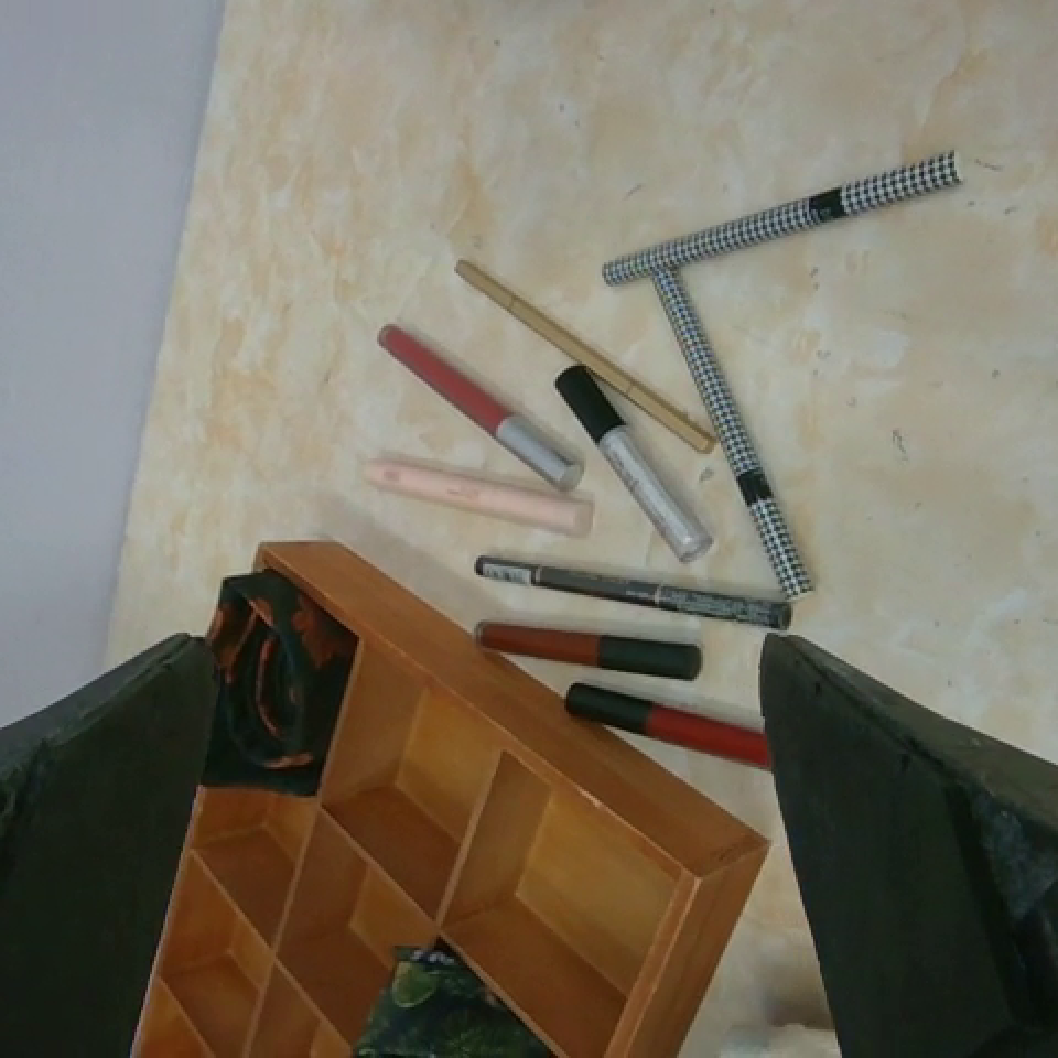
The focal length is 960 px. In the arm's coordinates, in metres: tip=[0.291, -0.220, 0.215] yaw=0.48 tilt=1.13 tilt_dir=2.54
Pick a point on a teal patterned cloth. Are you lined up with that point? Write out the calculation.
Teal patterned cloth: at (444, 992)
Going straight down, the gripper lands at: (938, 621)
Offset right in the image ≈ -0.156 m
Offset up in the image ≈ -0.139 m
Image right, in the arm's axes = (cos(yaw), sin(yaw)) = (cos(0.48), sin(0.48)) = (0.887, 0.462)
Image up, in the arm's axes = (-sin(yaw), cos(yaw)) = (-0.462, 0.887)
Move = offset right × image right + offset up × image up = -0.156 × (0.887, 0.462) + (-0.139) × (-0.462, 0.887) = (-0.074, -0.195) m
Goal = tip + move = (0.291, -0.220) + (-0.074, -0.195) = (0.217, -0.415) m
Length of the move = √((-0.074)² + (-0.195)²) = 0.209 m
Lined up (within 0.02 m)? 0.209 ≥ 0.02, so no
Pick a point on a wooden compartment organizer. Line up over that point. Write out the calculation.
Wooden compartment organizer: at (497, 836)
Going straight down, the gripper lands at: (938, 621)
Offset right in the image ≈ -0.158 m
Offset up in the image ≈ -0.088 m
Image right, in the arm's axes = (cos(yaw), sin(yaw)) = (cos(0.48), sin(0.48)) = (0.887, 0.462)
Image up, in the arm's axes = (-sin(yaw), cos(yaw)) = (-0.462, 0.887)
Move = offset right × image right + offset up × image up = -0.158 × (0.887, 0.462) + (-0.088) × (-0.462, 0.887) = (-0.099, -0.151) m
Goal = tip + move = (0.291, -0.220) + (-0.099, -0.151) = (0.192, -0.371) m
Length of the move = √((-0.099)² + (-0.151)²) = 0.181 m
Lined up before moving (within 0.02 m)? 0.181 ≥ 0.02, so no
